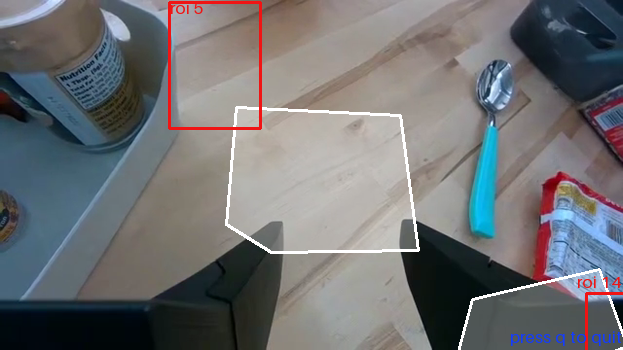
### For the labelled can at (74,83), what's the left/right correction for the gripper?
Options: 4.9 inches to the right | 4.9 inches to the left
4.9 inches to the left

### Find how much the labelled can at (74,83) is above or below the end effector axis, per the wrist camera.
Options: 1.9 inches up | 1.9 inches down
1.9 inches up

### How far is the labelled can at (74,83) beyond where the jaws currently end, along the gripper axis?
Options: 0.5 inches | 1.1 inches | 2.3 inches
2.3 inches

